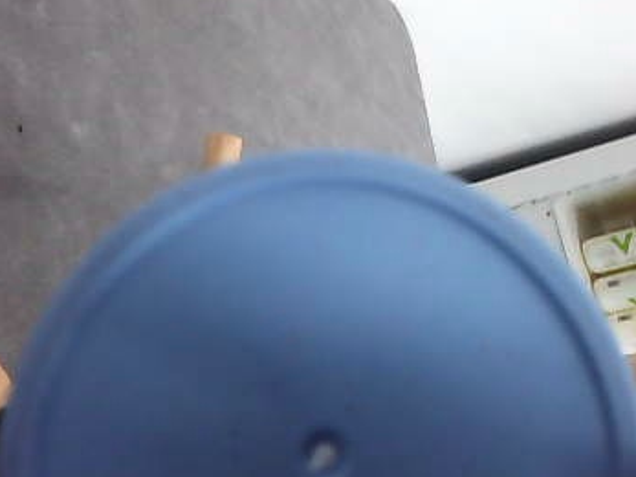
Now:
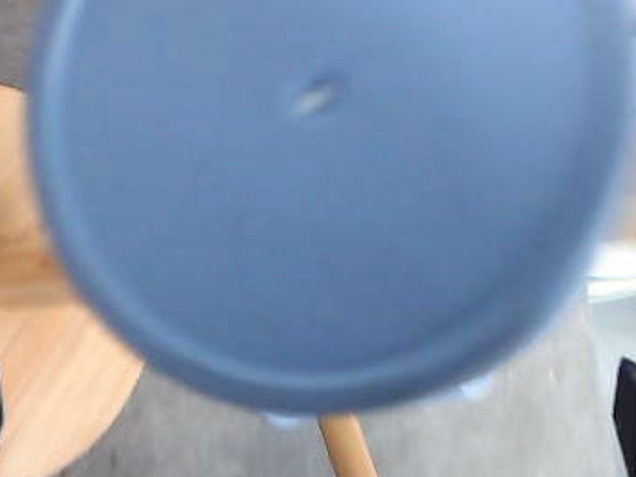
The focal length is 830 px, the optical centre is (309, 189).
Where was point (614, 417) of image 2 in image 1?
on the gripper
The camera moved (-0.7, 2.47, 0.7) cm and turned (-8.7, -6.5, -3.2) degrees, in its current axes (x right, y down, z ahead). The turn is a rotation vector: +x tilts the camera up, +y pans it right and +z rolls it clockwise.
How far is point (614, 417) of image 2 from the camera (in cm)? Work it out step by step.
Match in image 1: it moves with the camera, so can't triangulate
Estimated depth ≈ 12.0 cm
